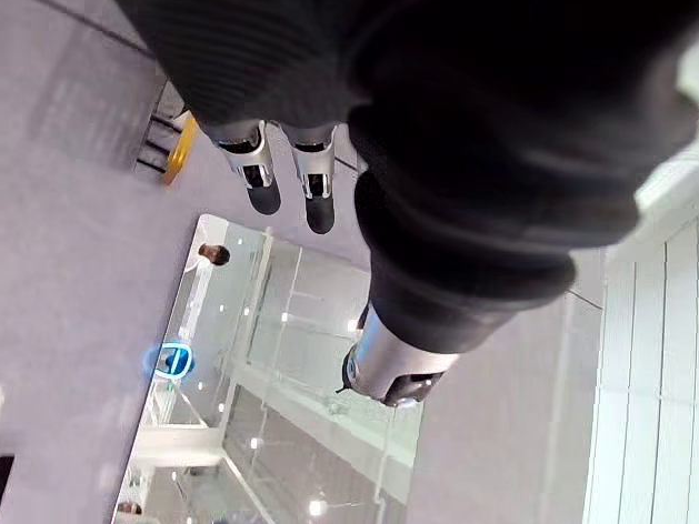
### Is the point at x=538, y=330 nearer the camera than the point at x=158, y=370 is?
a) No
b) Yes
a

### Tell me the distance from the camera to the point at x=239, y=67.
a) 125 millimeters
b) 79 millimeters
b

### The point at x=158, y=370 to the point at x=595, y=204, how far?
a) 1777 millimeters
b) 1002 millimeters
c) 565 millimeters
c

### ok so the point at x=370, y=187 and the point at x=595, y=204, which one is further away from the camera in this shot
a) the point at x=370, y=187
b) the point at x=595, y=204
a

### Camera-to-point at x=356, y=431 range?
a) 333 millimeters
b) 715 millimeters
b

### How far is the point at x=28, y=135 from where the picture was taken?
a) 427 millimeters
b) 204 millimeters
a

### how far apart the point at x=538, y=330 and the point at x=370, y=187
a) 2262 millimeters
b) 4811 millimeters
c) 1064 millimeters
d) 500 millimeters
c

